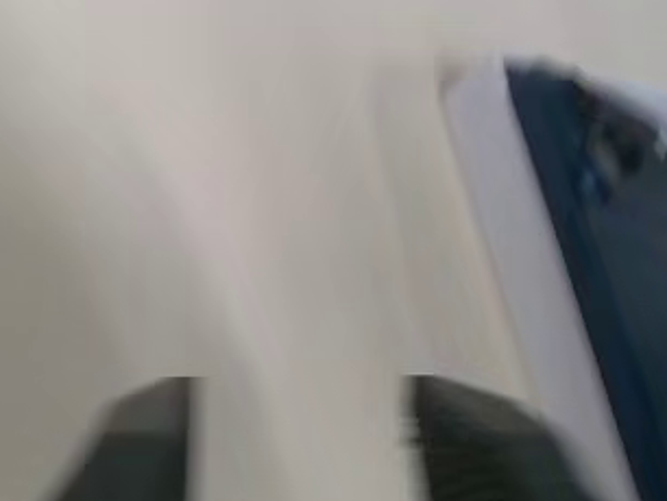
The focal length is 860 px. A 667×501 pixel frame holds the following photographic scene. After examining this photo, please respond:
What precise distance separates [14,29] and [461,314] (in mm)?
119

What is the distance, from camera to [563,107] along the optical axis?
23.3 centimetres

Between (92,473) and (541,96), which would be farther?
(541,96)

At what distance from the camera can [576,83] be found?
0.239 m

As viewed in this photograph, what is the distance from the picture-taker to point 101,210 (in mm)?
161

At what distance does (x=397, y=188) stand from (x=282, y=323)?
0.059 meters

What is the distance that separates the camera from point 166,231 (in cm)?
16.7

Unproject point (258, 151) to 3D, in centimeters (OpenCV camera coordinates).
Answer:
(-1.7, -2.2, 19.3)

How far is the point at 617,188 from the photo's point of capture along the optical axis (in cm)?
23.1

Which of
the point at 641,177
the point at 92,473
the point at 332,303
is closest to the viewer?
the point at 92,473

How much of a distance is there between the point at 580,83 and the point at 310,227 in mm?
93

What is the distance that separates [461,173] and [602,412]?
0.236 ft

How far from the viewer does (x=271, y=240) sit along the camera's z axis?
0.183 metres

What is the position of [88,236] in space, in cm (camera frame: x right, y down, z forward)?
(-4.5, -0.3, 15.6)

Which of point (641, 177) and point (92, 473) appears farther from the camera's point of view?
point (641, 177)

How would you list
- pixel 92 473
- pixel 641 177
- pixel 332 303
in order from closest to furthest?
1. pixel 92 473
2. pixel 332 303
3. pixel 641 177

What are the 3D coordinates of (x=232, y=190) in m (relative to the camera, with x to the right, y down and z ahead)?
(-0.022, -0.012, 0.182)

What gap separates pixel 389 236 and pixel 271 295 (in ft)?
0.139

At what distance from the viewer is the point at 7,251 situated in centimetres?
14.5

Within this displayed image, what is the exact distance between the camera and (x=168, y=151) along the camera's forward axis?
6.96 inches

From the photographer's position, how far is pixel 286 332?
17.3cm
